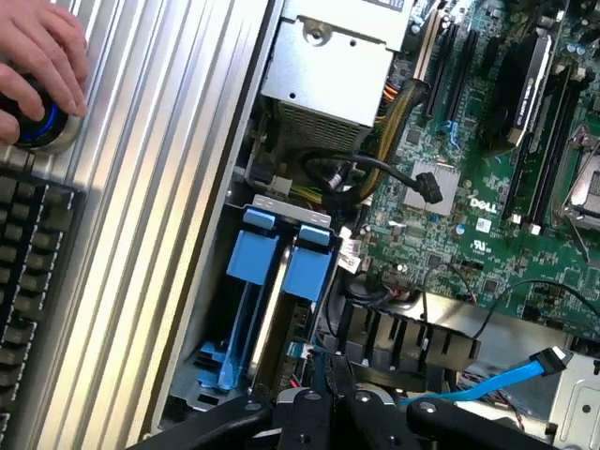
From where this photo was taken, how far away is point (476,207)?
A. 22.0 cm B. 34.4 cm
B
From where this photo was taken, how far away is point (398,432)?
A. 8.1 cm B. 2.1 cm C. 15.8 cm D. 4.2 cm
A
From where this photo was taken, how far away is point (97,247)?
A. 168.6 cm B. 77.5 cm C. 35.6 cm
C
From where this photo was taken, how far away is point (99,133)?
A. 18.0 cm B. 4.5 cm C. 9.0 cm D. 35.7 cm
D
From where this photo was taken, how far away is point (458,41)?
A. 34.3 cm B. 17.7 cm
A
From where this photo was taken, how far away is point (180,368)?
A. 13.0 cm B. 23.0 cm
B
